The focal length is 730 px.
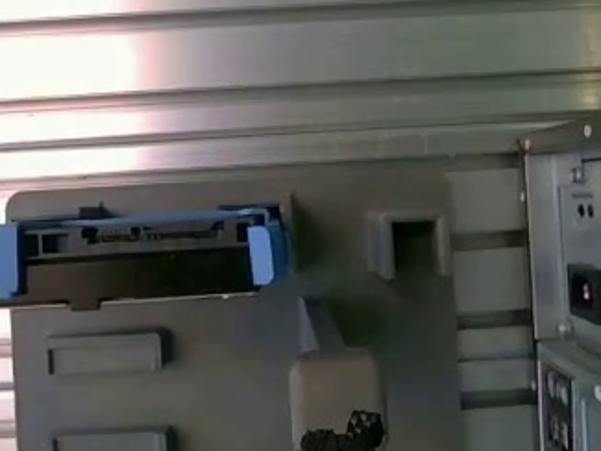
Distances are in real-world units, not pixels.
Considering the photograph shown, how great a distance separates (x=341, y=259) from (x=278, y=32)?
0.118 metres

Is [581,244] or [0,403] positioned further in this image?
[0,403]

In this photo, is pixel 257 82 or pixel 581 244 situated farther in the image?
pixel 257 82

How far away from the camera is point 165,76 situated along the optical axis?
36.2cm

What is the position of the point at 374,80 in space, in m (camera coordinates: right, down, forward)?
(0.037, -0.073, 0.366)

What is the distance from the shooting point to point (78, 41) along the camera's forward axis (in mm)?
361

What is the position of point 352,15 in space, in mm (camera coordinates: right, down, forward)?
(26, -106, 364)

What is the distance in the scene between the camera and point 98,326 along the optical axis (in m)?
0.356

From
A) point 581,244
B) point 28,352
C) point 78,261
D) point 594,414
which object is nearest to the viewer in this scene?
point 78,261

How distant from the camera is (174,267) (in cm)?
21.1

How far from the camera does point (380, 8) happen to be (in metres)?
0.364

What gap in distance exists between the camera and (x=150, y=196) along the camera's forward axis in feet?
1.179

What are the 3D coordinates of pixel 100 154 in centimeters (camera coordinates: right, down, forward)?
(-10.0, -3.6, 36.3)

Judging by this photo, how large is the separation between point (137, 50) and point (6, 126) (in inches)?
2.99

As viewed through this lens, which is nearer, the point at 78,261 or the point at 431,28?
the point at 78,261

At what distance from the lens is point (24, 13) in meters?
0.359

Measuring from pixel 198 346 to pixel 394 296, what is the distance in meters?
0.099

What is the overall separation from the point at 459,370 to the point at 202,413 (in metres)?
0.129

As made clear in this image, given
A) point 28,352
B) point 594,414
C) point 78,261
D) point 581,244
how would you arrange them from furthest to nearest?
point 28,352 → point 581,244 → point 594,414 → point 78,261

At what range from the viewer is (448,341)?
36.6 centimetres

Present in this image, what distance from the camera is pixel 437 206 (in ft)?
1.196

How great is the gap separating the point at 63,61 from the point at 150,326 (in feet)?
0.455

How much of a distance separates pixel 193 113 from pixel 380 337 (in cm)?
14.4
